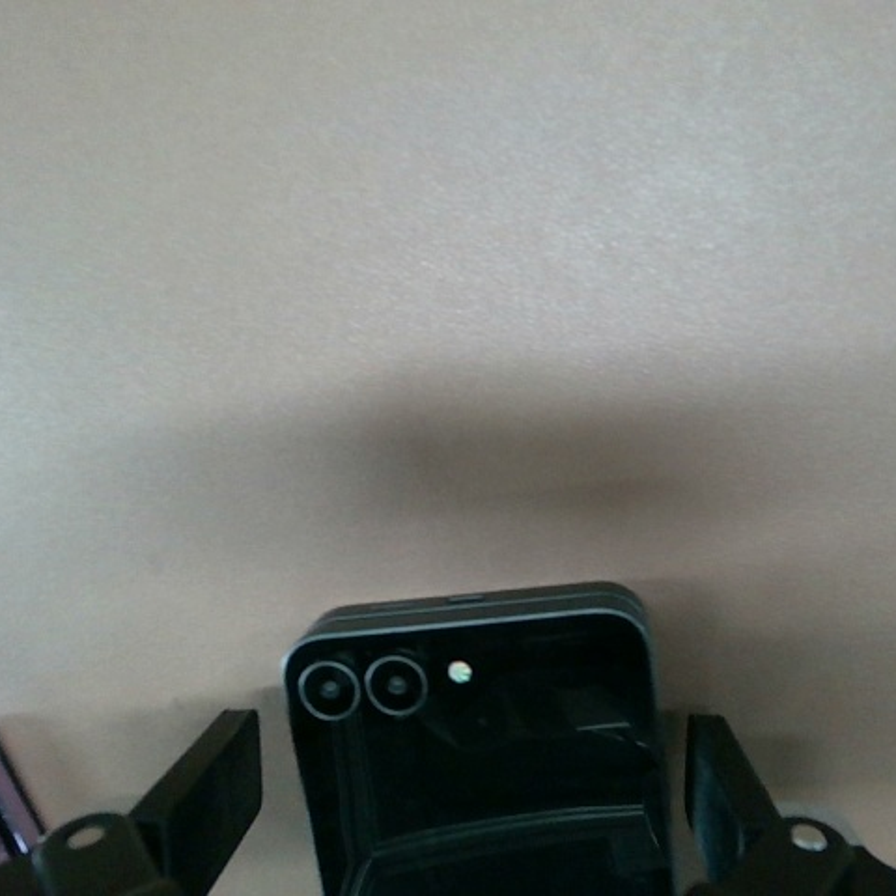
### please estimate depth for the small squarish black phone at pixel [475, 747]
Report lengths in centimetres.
14

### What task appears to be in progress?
The gripper appears to be positioned around a black phone, either to grasp it or to release it.

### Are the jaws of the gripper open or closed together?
The jaws of the gripper are open, with a gap between them.

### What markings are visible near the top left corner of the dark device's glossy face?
Two ringed circular camera lenses

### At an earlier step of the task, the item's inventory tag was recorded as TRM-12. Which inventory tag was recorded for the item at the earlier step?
The inventory tag recorded for the item was TRM-12.

